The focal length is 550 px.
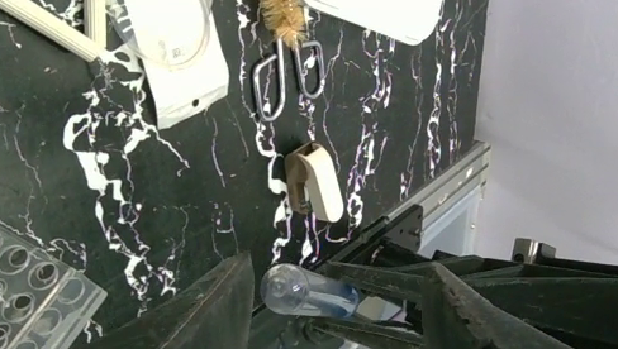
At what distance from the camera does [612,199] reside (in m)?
0.684

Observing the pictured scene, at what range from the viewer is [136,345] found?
0.082m

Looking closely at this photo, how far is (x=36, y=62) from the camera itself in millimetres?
283

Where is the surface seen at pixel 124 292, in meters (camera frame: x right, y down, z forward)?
(-0.121, 0.079, 0.366)

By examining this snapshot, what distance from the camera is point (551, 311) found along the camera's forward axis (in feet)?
0.554

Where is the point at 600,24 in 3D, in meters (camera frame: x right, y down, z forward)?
(0.337, -0.173, 0.615)

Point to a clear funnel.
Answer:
(160, 10)

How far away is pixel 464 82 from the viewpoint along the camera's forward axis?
0.676 metres

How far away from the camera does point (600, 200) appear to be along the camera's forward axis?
2.272 feet

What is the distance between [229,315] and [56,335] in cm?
26.2

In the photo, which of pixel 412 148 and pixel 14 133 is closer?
pixel 14 133

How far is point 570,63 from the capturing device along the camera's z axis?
654mm

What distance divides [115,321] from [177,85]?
0.531 ft

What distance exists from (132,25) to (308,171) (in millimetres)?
181

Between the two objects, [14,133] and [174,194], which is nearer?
[14,133]

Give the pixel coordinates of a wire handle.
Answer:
(280,80)

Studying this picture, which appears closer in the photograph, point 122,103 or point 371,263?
point 122,103

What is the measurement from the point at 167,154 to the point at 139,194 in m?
0.031

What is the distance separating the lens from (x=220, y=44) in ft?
1.212
